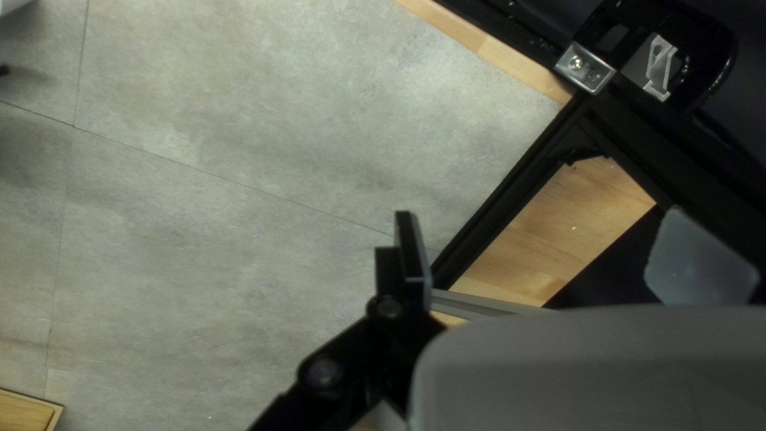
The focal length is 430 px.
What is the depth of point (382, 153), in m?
0.330
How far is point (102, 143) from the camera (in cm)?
30.3
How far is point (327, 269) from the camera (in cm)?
40.4
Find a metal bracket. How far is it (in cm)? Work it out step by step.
Position in the image: (581, 66)
Edge pixels: (562, 54), (606, 84)
Apparent size = sqrt((606 - 562)^2 + (84 - 54)^2) = 53 px
Actual size: about 3.5 cm
Depth = focal length * actual size / apparent size = 430 * 3.5 / 53 = 28.4 cm
